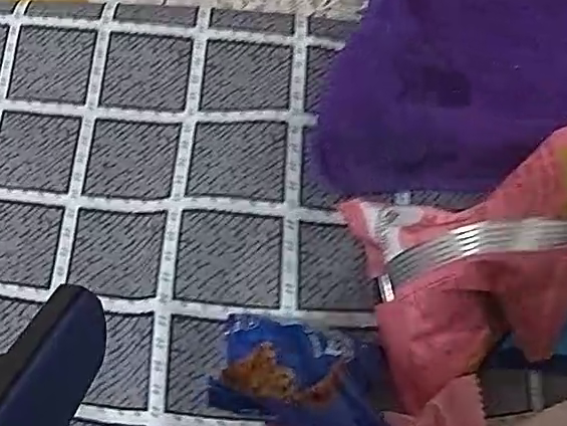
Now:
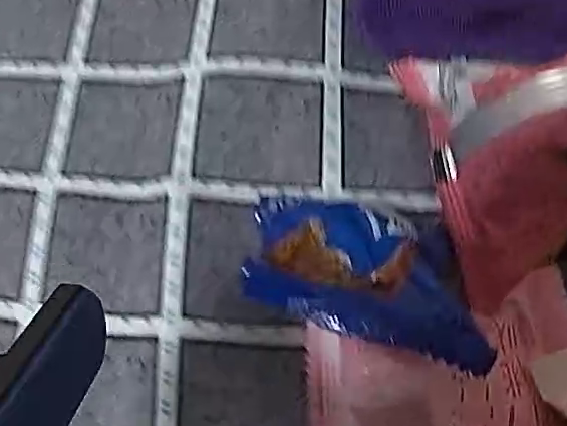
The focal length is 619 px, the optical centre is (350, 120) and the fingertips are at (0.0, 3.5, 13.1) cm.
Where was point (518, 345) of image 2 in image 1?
out of view
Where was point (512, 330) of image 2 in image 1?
out of view
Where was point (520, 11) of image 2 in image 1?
[455, 153]
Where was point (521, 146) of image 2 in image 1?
[435, 288]
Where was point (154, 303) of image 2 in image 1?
[142, 401]
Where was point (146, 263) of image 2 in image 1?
[135, 368]
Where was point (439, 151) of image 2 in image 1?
[377, 279]
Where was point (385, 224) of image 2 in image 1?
[326, 345]
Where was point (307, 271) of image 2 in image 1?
[260, 385]
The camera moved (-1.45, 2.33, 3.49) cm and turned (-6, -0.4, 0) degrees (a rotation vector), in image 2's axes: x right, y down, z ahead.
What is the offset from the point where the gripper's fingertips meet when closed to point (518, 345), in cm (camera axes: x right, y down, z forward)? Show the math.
Match in image 1: out of view, so can't triangulate
Depth ≈ 14.3 cm
Right of the camera ≈ 4.2 cm
Down from the camera ≈ 5.6 cm
Offset = (right, down, depth) - fingertips = (4.2, 5.6, 14.3) - (0.0, 3.5, 13.1) = (4.2, 2.1, 1.2) cm
If I closed now, would that point be between the fingertips? no
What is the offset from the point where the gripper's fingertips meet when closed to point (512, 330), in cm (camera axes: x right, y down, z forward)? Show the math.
Match in image 1: out of view, so can't triangulate
Depth ≈ 14.5 cm
Right of the camera ≈ 4.1 cm
Down from the camera ≈ 5.3 cm
Offset = (right, down, depth) - fingertips = (4.1, 5.3, 14.5) - (0.0, 3.5, 13.1) = (4.1, 1.8, 1.4) cm
If I closed now, would that point be between the fingertips? no
